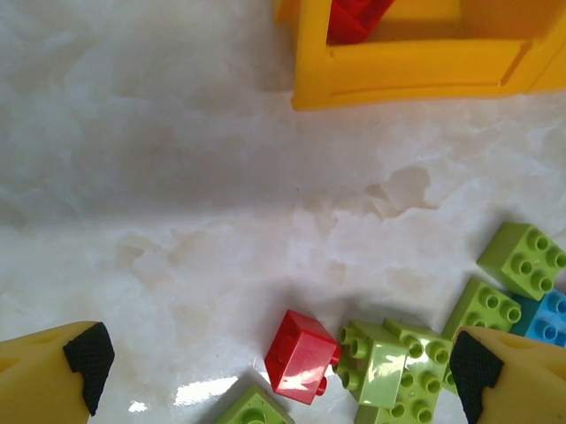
- Estimate depth: the small red lego at (300, 355). (in inches) A rough figure will do. Reply in plain English.
- The camera is 6 inches from the small red lego at (300, 355).
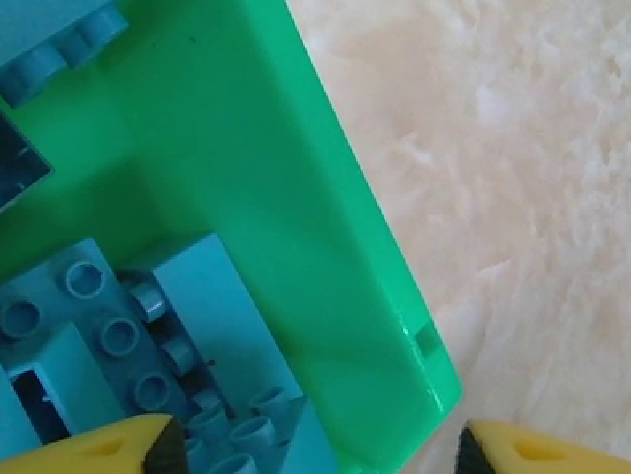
- Estimate depth: the green container at (294, 148). (in inches) A rough figure will do. Reply in plain English.
- The camera is 5 inches from the green container at (294, 148).
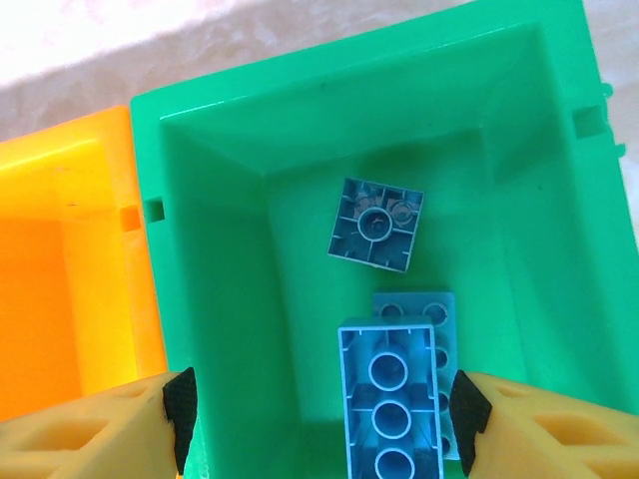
- Estimate depth: pixel (83, 140). (in inches) A rough figure will do. Reply in plain English.
- The camera is 5 inches from pixel (83, 140).
